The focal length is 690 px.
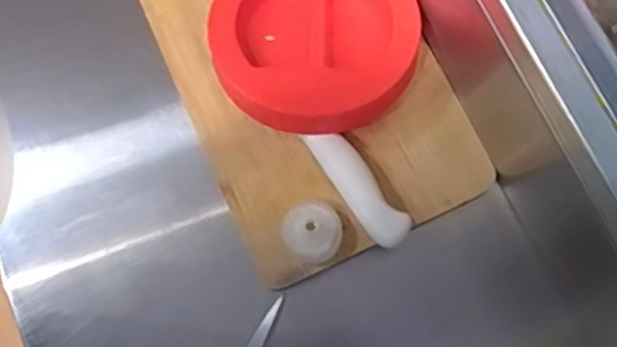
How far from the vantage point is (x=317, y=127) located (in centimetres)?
51.5

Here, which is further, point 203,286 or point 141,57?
point 141,57

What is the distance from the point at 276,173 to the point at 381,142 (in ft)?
0.28

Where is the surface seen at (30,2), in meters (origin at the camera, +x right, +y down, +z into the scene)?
(-0.246, -0.152, 0.623)

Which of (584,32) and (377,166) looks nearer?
(584,32)

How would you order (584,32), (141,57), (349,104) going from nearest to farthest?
1. (584,32)
2. (349,104)
3. (141,57)

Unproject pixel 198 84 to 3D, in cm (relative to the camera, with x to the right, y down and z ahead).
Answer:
(-8.9, -7.3, 56.8)

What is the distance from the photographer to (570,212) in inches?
34.43

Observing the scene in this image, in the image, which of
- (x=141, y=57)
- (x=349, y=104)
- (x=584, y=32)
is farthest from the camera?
(x=141, y=57)

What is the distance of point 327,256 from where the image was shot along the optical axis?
0.52 meters

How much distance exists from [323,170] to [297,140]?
0.03 meters

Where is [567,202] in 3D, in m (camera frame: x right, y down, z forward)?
(0.333, 0.038, 0.876)

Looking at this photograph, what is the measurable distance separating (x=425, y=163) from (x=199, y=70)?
0.20 m

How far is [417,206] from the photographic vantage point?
0.53 metres

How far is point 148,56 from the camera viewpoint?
2.236 ft

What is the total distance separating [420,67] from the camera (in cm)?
55.5

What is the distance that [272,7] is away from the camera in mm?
546

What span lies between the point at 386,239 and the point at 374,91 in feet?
0.36

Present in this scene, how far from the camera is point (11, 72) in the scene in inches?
23.95

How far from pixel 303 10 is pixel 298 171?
5.00 inches

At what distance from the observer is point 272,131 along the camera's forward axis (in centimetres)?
54.3

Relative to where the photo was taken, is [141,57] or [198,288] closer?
[198,288]

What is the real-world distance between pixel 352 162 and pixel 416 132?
62 millimetres
